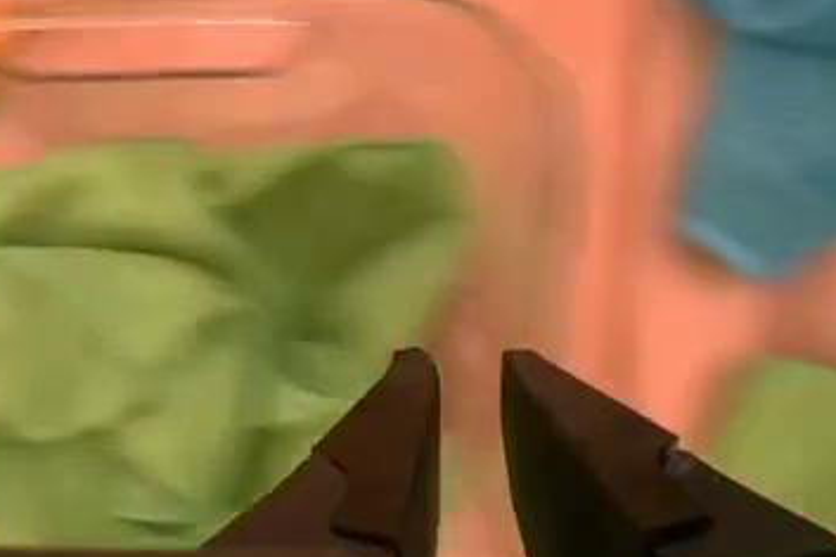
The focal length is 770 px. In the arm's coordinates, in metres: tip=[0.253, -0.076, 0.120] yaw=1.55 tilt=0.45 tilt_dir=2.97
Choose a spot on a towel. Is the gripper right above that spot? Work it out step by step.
Towel: pixel (176, 330)
Where the gripper would land: (397, 367)
Gap right in the picture ≈ -0.056 m
Gap up in the picture ≈ 0.011 m
Picture right, in the arm's axes = (cos(yaw), sin(yaw)) = (cos(1.55), sin(1.55)) = (0.021, 1.000)
Picture up, in the arm's axes = (-sin(yaw), cos(yaw)) = (-1.000, 0.021)
Move = gap right × picture right + gap up × picture up = -0.056 × (0.021, 1.000) + 0.011 × (-1.000, 0.021) = (-0.012, -0.056) m
New position = tip + move = (0.253, -0.076) + (-0.012, -0.056) = (0.241, -0.132) m
Distance to move = √((-0.012)² + (-0.056)²) = 0.057 m
Lined up (within 0.02 m)? 0.057 ≥ 0.02, so no
